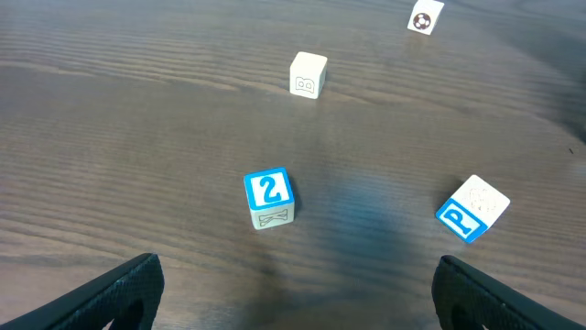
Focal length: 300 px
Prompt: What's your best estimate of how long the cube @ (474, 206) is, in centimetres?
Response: Around 4.1cm, longest side.

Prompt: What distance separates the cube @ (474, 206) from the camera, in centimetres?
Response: It's about 19.9cm away.

